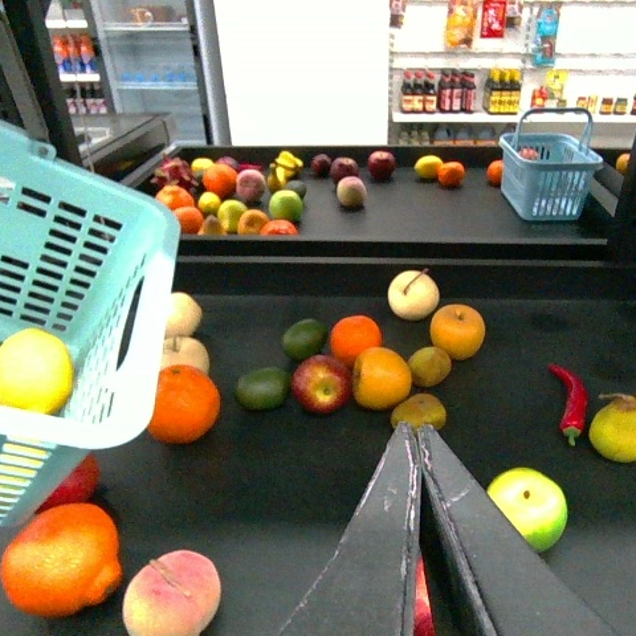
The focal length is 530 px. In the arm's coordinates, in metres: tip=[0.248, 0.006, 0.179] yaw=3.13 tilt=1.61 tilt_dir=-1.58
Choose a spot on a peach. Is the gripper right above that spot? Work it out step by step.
Peach: pixel (171, 598)
Spot straight below the gripper: below the picture
Gap right in the picture ≈ -0.180 m
Gap up in the picture ≈ 0.201 m
Picture right, in the arm's axes = (cos(yaw), sin(yaw)) = (cos(3.13), sin(3.13)) = (-1.000, 0.012)
Picture up, in the arm's axes = (-sin(yaw), cos(yaw)) = (-0.012, -1.000)
Move = gap right × picture right + gap up × picture up = -0.180 × (-1.000, 0.012) + 0.201 × (-0.012, -1.000) = (0.178, -0.203) m
New position = tip + move = (0.248, 0.006) + (0.178, -0.203) = (0.426, -0.197) m
Length of the move = √(0.178² + (-0.203)²) = 0.270 m
Lined up (within 0.02 m)? 0.270 ≥ 0.02, so no
